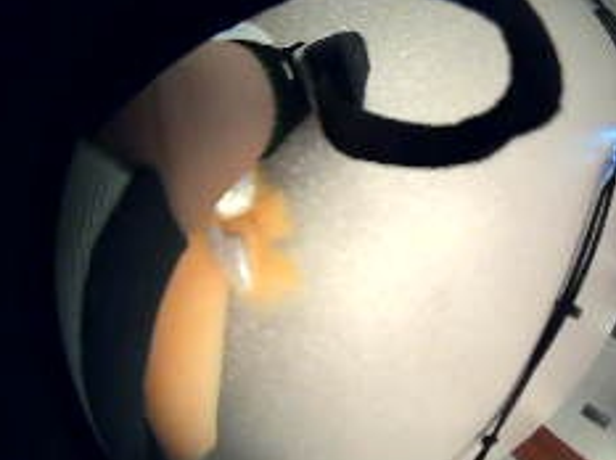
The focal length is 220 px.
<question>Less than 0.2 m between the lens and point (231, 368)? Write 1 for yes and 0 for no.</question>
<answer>1</answer>
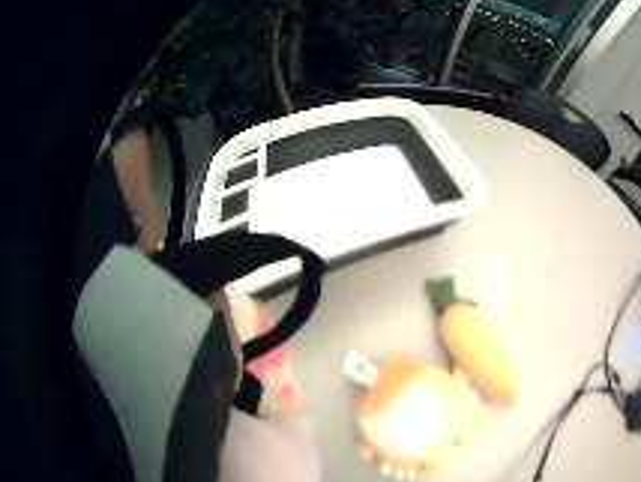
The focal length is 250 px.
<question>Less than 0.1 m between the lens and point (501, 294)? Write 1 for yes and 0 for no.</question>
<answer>0</answer>
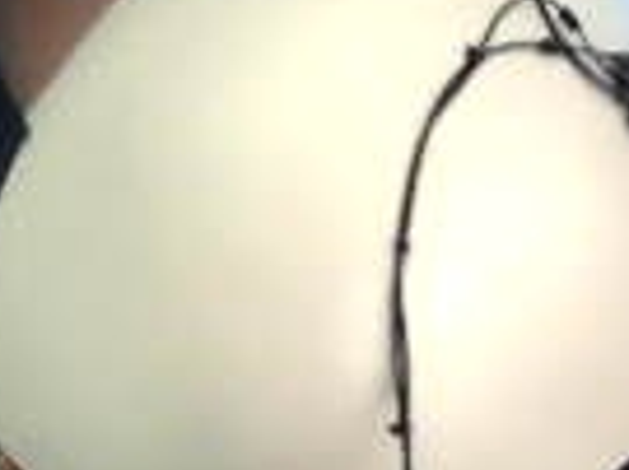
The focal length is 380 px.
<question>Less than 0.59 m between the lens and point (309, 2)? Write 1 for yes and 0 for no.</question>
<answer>1</answer>
